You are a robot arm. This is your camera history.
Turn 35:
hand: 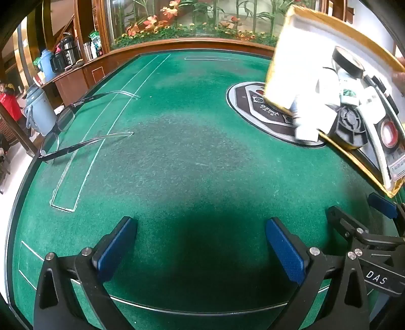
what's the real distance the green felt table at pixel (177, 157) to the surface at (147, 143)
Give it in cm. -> approx. 4.3 centimeters
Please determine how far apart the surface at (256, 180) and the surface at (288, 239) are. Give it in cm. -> approx. 7.0 centimeters
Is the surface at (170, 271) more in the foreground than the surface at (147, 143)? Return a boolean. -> true
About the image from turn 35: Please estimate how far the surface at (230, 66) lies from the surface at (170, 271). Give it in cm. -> approx. 44.5 centimeters
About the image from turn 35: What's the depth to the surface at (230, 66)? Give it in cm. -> approx. 34.3 centimeters
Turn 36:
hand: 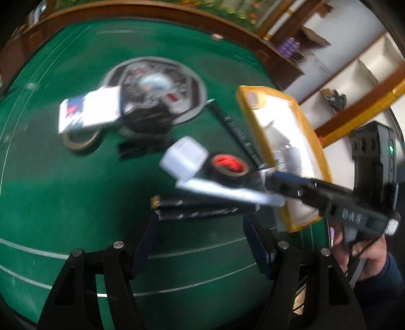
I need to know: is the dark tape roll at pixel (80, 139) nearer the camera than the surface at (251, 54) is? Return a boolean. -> true
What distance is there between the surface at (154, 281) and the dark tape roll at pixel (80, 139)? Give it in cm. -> approx. 19.6 centimeters
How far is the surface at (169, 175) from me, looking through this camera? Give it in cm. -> approx. 19.2 centimeters
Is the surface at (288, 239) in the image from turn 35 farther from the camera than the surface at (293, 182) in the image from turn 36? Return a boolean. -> false
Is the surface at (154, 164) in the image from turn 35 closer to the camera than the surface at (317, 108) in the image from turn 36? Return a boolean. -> true
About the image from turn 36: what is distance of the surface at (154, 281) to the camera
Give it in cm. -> approx. 13.9 centimeters
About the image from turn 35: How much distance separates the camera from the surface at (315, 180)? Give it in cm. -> approx. 13.9 centimeters
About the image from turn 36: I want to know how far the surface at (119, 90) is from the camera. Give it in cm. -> approx. 12.4 centimeters
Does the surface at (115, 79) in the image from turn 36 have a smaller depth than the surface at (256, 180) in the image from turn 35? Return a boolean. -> false
